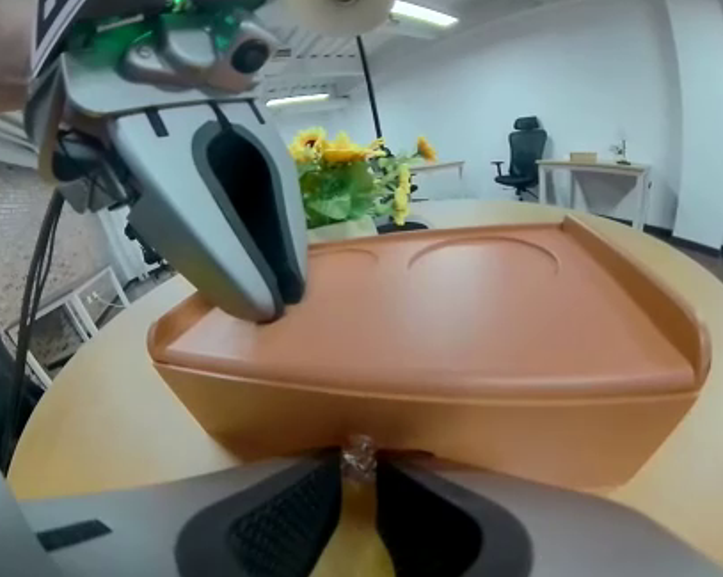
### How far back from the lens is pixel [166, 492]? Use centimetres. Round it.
~6 cm

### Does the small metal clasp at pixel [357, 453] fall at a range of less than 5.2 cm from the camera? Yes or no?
no

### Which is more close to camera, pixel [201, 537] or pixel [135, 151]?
pixel [201, 537]

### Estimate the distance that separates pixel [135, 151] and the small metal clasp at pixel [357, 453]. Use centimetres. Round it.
~14 cm

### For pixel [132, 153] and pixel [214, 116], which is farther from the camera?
pixel [214, 116]

